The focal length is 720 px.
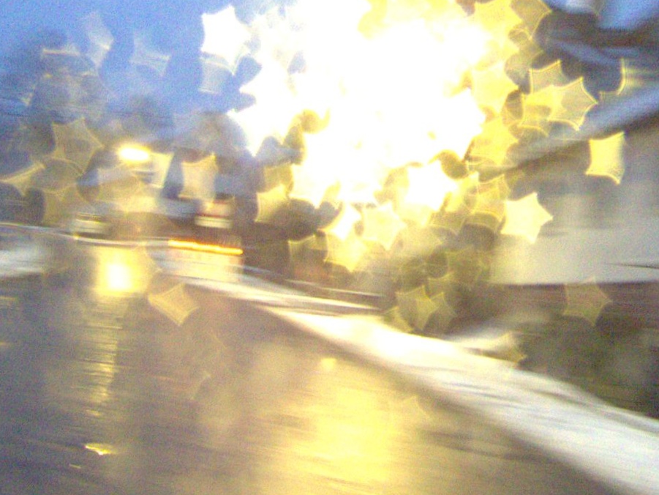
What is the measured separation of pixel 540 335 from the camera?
11.6 metres

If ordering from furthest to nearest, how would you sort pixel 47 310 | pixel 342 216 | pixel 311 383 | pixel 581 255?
1. pixel 342 216
2. pixel 581 255
3. pixel 47 310
4. pixel 311 383

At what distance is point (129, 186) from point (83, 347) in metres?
51.4

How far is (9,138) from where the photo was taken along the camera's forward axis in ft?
83.8

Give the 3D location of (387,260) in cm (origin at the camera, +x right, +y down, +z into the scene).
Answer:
(145, 31, 1796)

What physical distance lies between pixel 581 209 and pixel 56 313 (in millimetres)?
9843

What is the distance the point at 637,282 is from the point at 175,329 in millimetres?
17901

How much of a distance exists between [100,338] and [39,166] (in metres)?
17.5

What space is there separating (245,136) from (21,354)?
19.3 m

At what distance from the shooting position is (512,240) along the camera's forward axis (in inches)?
659

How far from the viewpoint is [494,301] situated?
51.6 feet

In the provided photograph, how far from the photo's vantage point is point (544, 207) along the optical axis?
15750 mm

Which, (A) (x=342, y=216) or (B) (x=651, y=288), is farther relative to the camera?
(A) (x=342, y=216)

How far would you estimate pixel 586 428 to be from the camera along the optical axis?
7.44 m

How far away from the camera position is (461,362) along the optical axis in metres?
12.3

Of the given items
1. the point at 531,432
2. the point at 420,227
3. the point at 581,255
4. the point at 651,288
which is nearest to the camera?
the point at 531,432

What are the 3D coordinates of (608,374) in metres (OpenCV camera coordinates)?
(4.08, 1.79, 10.43)

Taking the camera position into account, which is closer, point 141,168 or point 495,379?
point 495,379

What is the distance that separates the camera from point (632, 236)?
40.1ft

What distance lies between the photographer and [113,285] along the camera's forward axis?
19.8 metres

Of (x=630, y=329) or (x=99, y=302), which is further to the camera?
(x=99, y=302)

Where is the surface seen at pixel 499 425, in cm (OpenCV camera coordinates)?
(190, 190, 794)

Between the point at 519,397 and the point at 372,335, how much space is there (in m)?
5.73
